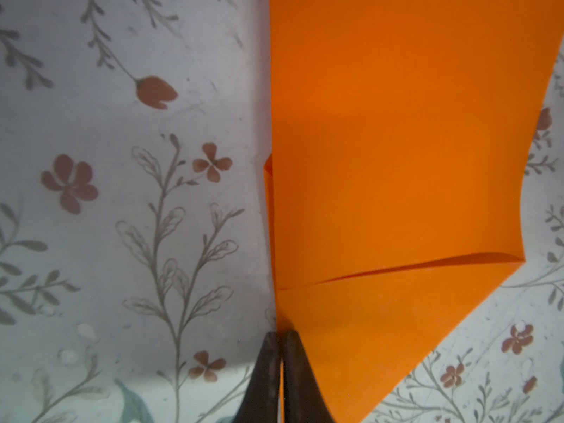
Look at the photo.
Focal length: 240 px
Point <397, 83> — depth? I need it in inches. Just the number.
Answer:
3.2
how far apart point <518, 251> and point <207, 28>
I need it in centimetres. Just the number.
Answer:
14.8
